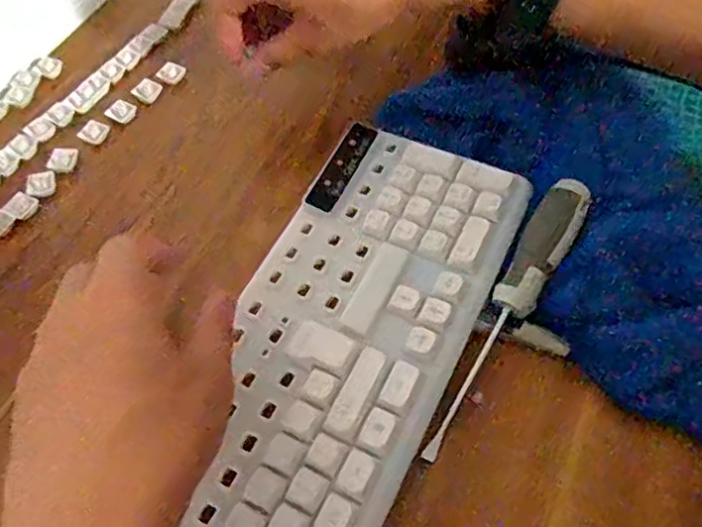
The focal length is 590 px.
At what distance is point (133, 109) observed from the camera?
445mm

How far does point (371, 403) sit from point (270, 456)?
58mm

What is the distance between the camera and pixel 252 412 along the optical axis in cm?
30.9

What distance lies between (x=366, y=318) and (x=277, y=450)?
84 millimetres

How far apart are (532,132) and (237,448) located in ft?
0.840

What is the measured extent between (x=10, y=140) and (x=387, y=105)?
10.91 inches

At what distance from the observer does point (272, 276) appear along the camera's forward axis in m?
0.350

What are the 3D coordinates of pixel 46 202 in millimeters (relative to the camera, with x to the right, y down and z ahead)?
(-209, -42, 403)

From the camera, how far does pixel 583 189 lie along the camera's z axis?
341 mm

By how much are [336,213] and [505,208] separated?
0.339ft

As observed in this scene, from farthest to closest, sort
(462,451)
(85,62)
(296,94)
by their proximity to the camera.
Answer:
(85,62), (296,94), (462,451)

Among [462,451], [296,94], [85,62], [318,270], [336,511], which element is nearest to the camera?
[336,511]

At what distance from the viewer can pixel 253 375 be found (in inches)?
12.62

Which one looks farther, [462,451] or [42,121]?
[42,121]

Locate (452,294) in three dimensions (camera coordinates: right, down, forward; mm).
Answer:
(57, 18, 330)

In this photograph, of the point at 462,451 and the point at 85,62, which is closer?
the point at 462,451

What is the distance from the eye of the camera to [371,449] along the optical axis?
0.960 ft

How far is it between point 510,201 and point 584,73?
0.278 ft

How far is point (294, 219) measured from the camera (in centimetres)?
36.9

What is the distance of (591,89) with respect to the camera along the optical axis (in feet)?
1.135

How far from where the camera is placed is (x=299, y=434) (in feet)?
0.991

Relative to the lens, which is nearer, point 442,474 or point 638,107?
point 442,474

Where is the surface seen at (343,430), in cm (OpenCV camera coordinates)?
(-0.4, 8.6, 30.1)
